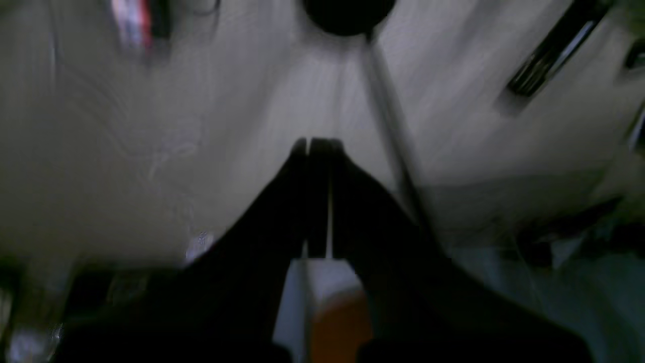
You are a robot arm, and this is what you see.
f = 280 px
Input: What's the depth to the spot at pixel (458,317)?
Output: Approximately 4.7 cm.
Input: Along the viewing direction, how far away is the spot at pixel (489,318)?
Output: Approximately 4.7 cm.
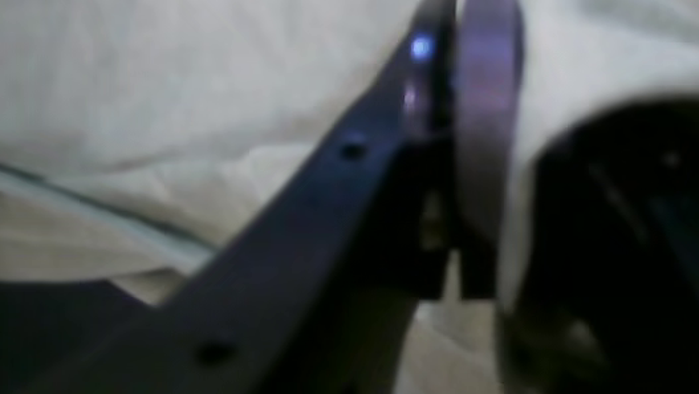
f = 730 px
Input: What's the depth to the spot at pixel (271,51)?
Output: Approximately 26.6 cm.
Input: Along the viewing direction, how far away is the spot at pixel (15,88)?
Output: Approximately 37.8 cm.
